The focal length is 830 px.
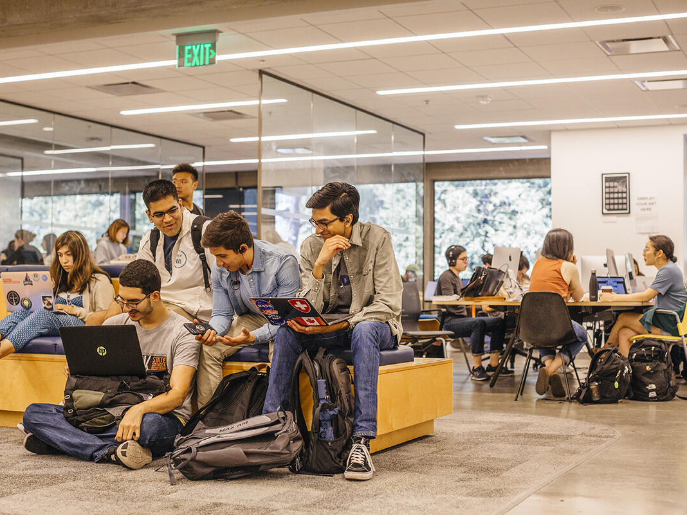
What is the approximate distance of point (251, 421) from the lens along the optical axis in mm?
3565

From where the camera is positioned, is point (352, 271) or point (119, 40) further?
point (119, 40)

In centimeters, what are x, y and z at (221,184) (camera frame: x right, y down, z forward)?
(-264, -157, 1795)

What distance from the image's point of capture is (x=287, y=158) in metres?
9.49

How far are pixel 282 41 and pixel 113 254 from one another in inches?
195

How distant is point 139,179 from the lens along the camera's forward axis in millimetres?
13333

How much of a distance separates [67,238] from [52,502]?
2.27 m

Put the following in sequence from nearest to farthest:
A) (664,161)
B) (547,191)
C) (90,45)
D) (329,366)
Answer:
(329,366) → (90,45) → (664,161) → (547,191)

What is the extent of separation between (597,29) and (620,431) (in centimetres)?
393

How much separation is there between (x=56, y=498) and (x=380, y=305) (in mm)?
1692

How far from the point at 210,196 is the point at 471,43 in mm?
11198

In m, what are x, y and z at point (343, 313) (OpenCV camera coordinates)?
(0.00, 0.28, 4.17)

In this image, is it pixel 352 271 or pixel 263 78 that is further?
pixel 263 78

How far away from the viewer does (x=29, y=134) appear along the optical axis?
11374 millimetres

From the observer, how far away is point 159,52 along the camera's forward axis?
27.0ft

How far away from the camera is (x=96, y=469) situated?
12.4 feet

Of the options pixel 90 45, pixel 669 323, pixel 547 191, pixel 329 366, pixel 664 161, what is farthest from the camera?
pixel 547 191

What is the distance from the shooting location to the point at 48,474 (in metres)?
3.64

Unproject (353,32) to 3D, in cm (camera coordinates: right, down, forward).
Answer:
(9, -203, 749)

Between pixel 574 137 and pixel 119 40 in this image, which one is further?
pixel 574 137

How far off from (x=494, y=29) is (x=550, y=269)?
7.38 ft

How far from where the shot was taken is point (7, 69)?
907 cm

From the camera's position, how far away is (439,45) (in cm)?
792
